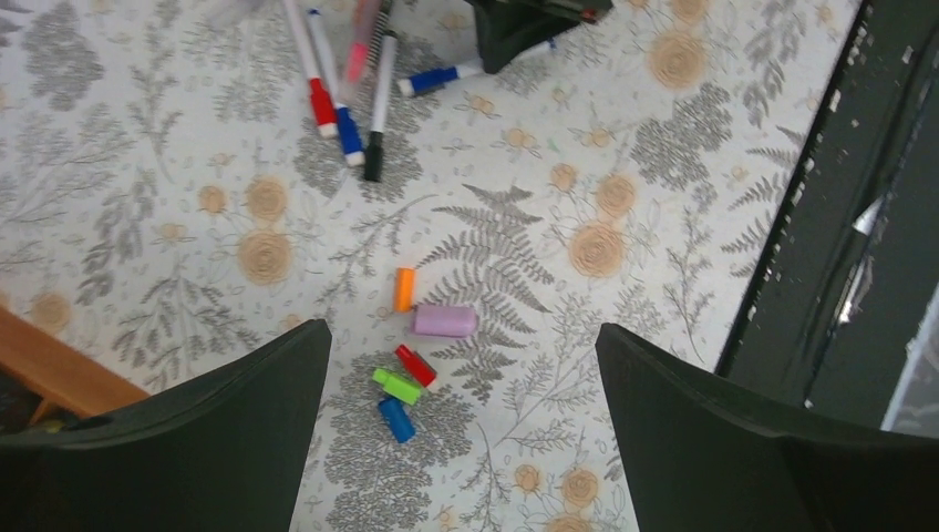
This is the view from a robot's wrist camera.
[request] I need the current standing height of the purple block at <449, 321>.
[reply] 2.1 cm.
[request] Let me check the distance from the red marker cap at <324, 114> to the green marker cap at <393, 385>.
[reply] 19.2 cm.
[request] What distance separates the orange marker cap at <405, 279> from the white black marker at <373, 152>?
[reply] 9.0 cm.
